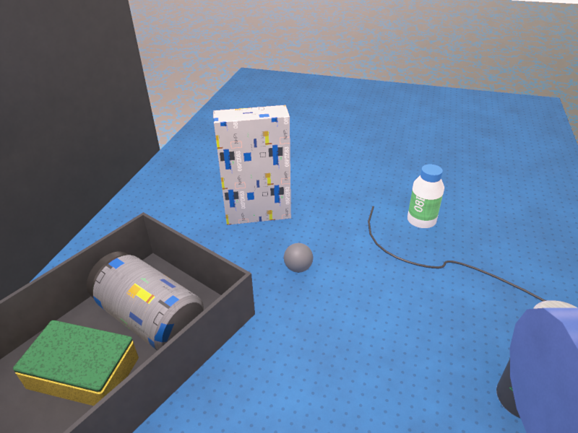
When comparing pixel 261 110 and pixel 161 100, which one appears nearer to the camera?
pixel 261 110

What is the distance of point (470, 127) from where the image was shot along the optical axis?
3.252ft

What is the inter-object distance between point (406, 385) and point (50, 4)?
1.040 m

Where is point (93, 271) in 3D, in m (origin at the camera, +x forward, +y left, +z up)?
(0.572, 0.240, -0.068)

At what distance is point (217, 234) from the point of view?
0.729 meters

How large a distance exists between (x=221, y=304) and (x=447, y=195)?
18.17 inches

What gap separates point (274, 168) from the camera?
2.272 ft

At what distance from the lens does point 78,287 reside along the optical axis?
0.604 meters

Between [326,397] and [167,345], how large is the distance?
181 mm

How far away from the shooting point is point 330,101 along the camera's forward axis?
3.614 ft

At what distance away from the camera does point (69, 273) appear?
1.918 ft

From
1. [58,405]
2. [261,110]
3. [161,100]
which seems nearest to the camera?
[58,405]

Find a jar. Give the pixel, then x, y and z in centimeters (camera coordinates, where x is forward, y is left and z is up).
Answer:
[142,298], at (52.8, 16.6, -9.3)

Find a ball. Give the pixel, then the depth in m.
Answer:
(298,257), 0.634 m

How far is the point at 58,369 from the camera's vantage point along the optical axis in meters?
0.494

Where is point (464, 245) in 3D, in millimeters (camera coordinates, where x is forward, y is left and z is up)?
(700, -264, -44)

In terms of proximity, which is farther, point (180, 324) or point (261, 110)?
point (261, 110)

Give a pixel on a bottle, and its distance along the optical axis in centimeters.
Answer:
(426,197), 69.7 centimeters

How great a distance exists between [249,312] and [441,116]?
68.2 cm

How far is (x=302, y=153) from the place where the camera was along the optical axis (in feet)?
3.008
